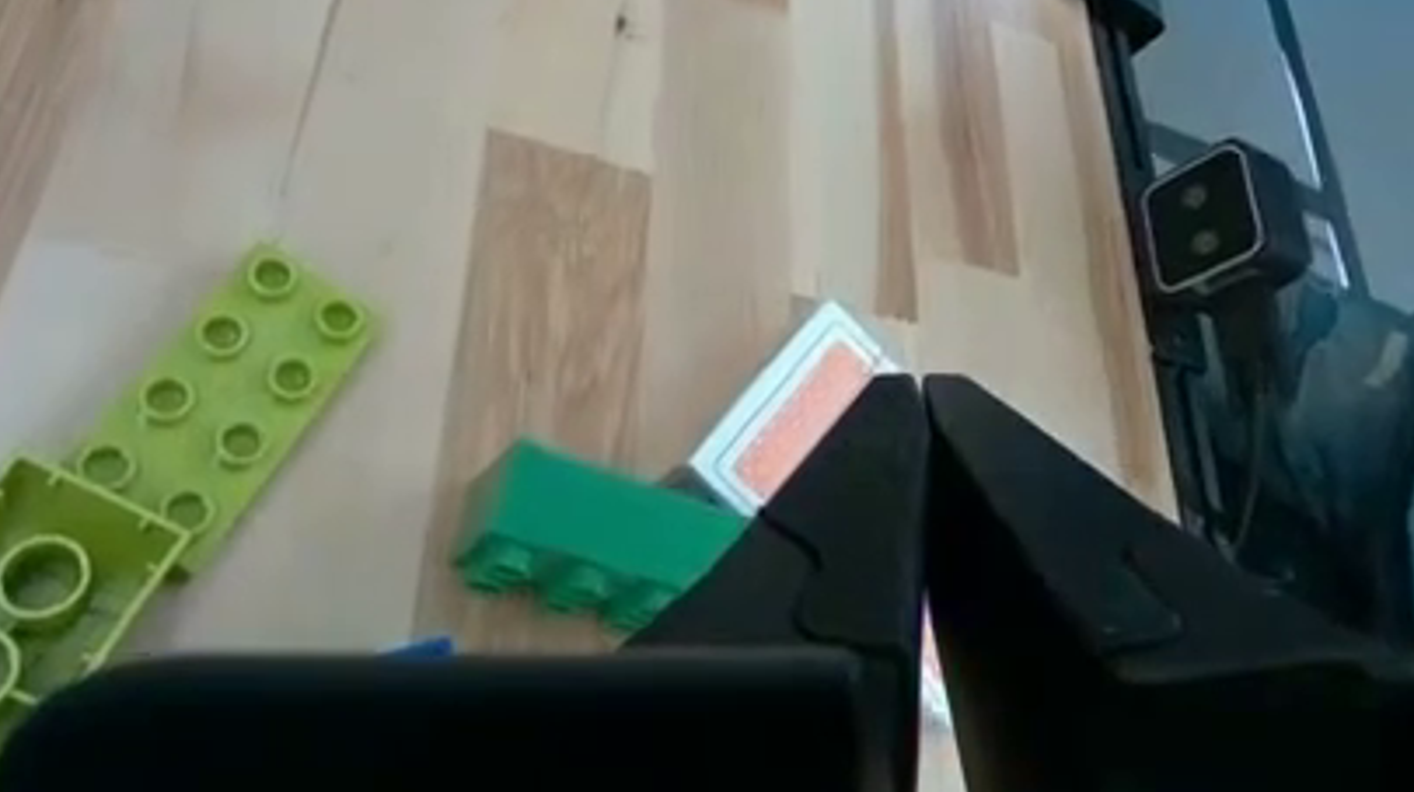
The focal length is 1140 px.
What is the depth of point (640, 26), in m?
0.34
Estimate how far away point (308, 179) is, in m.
0.26
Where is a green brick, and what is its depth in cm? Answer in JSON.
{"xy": [591, 539], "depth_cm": 23.1}
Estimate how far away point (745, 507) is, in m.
0.27
